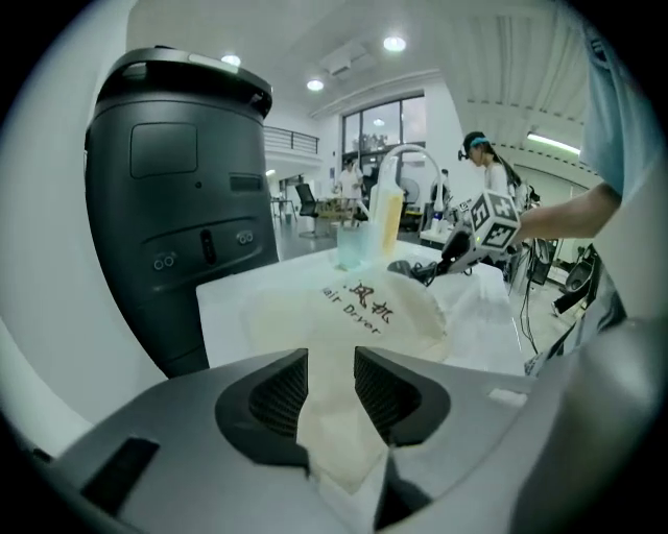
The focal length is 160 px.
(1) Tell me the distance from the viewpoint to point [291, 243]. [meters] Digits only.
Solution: 2.856
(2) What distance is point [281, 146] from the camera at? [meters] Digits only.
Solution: 4.478
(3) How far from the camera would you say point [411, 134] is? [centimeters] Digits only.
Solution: 344.1
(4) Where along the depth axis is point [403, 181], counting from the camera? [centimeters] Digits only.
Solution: 406.3
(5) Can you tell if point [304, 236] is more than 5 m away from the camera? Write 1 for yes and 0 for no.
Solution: 0
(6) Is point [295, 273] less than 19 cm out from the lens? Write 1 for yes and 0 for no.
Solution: 0
